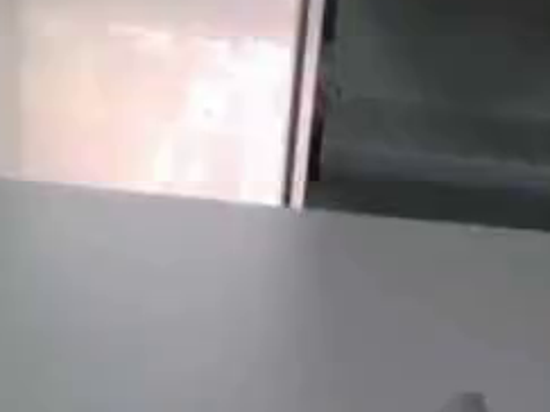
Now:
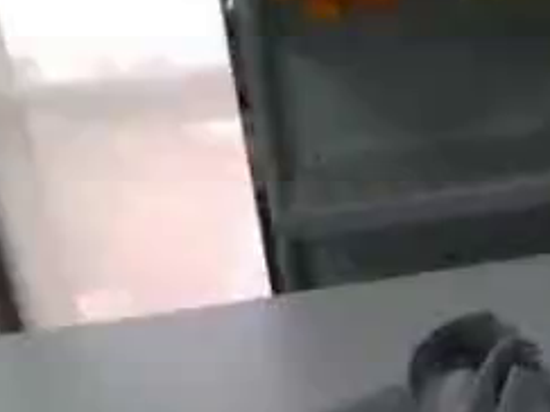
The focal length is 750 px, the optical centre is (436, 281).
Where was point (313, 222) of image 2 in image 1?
[338, 155]
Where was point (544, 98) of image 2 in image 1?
out of view
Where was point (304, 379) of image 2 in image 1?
[474, 304]
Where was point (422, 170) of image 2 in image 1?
[447, 133]
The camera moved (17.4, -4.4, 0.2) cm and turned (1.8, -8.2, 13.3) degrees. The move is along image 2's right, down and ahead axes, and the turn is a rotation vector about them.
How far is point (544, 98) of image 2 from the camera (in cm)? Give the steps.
Same point in image 1: out of view, so can't triangulate
Depth ≈ 150.6 cm
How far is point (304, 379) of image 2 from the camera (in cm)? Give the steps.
Same point in image 1: (474, 304)
Lens distortion: small
Without the rotation = (474, 304) rotated by (-1.8, 8.2, -13.3) degrees = (589, 306)
Shift in x = 589 - 304 = 285 px
Pixels from centre = 589 - 436 = 153 px
Depth = (focal length * move right - pixels from centre * move ahead) / shift = (750 * 17.4 - 153 * 0.2) / 285 = (13050 - 30.6) / 285 = 13019.4 / 285 = 45.7 cm
